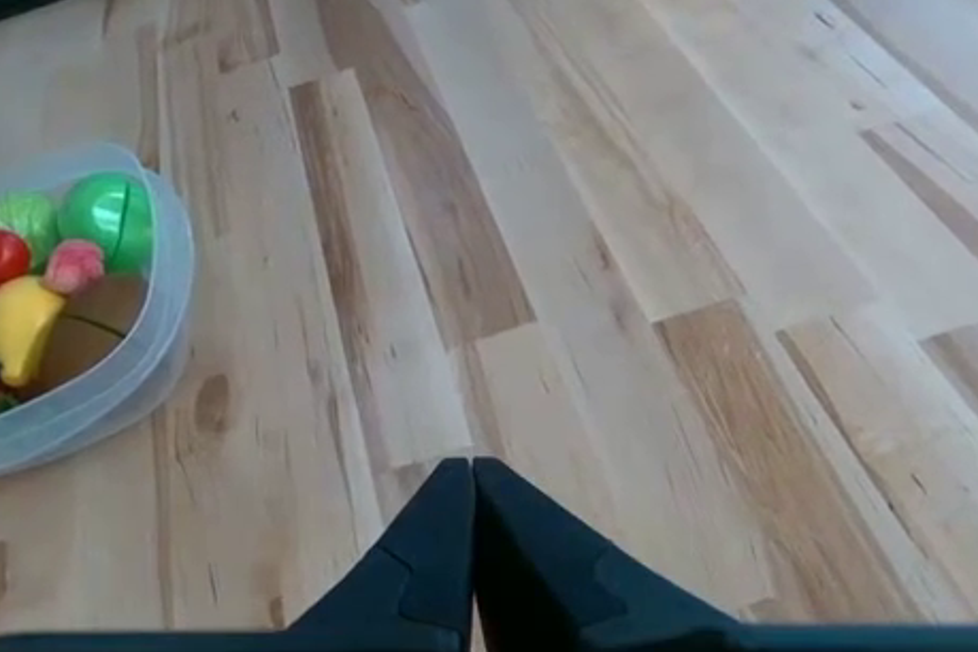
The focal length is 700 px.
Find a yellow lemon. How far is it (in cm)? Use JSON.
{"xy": [22, 310], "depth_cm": 30.7}
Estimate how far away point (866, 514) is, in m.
0.244
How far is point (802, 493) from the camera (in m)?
0.251
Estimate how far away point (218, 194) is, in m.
0.402
